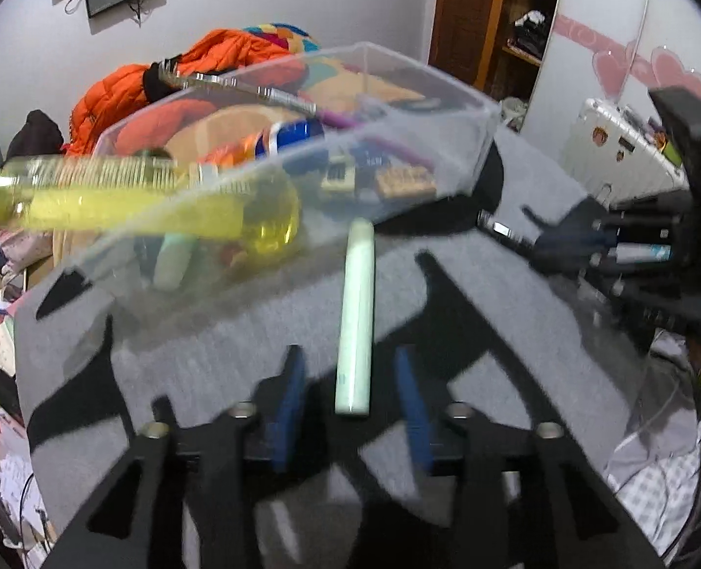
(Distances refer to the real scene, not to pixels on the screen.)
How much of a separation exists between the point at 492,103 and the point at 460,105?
0.028 meters

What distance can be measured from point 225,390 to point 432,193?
180 mm

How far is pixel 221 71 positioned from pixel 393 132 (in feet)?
1.770

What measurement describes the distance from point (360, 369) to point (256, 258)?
0.083 m

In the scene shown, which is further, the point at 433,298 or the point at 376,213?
the point at 376,213

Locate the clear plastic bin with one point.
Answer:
[451,84]

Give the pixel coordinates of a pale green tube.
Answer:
[359, 304]

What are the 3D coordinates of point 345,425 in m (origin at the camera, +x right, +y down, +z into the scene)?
(-0.003, 0.066, 0.130)

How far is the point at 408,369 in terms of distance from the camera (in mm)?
101

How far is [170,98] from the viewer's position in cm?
17.5

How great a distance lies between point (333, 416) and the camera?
0.432 feet

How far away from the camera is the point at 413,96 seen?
210mm

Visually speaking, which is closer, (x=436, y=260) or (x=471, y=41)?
(x=436, y=260)

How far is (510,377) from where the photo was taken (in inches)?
5.49

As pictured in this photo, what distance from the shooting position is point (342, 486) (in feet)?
0.372

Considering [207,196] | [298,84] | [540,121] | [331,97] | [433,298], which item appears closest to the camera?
[207,196]

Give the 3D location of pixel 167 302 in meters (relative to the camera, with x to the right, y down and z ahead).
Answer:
(-0.104, 0.011, 0.148)

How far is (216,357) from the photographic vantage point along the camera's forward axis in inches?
5.70

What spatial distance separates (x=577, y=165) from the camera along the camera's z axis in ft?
2.085
